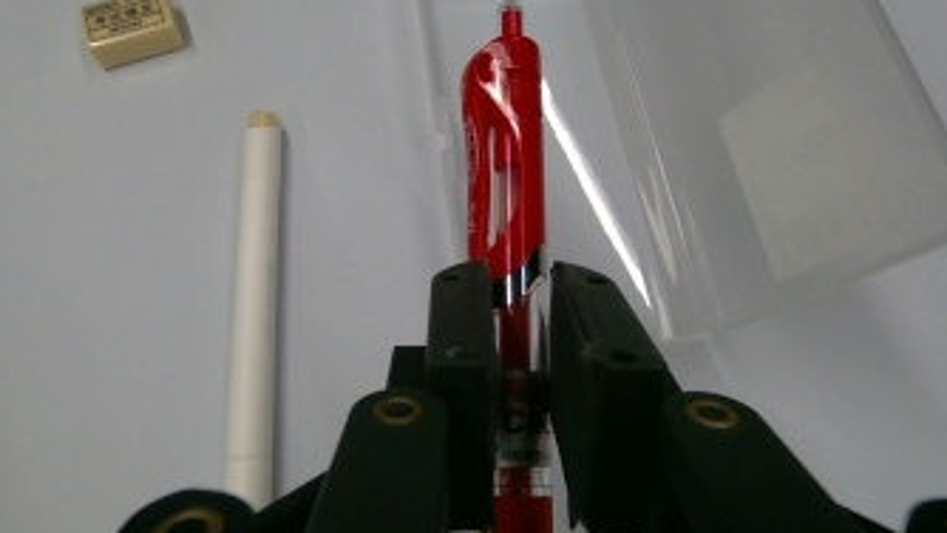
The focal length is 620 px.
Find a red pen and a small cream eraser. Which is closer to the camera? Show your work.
Red pen: at (500, 86), depth ≈ 9.2 cm
Small cream eraser: at (131, 29), depth ≈ 22.9 cm
Comparison: 9.2 < 22.9
Closer to the camera: red pen
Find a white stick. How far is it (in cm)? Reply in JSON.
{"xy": [253, 330], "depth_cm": 19.0}
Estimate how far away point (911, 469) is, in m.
0.184
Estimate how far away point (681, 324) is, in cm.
20.0
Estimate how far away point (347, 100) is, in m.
0.233
